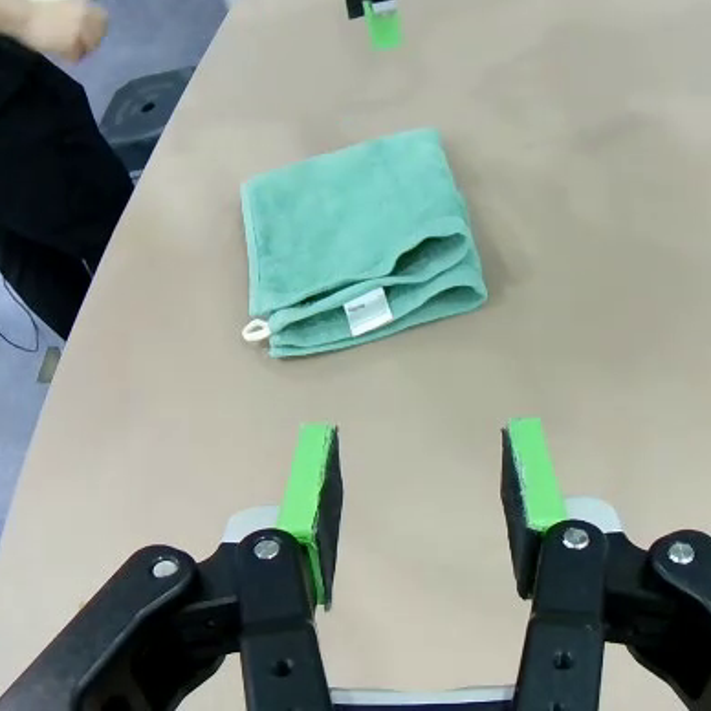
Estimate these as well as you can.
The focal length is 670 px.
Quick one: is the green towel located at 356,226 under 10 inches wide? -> Yes.
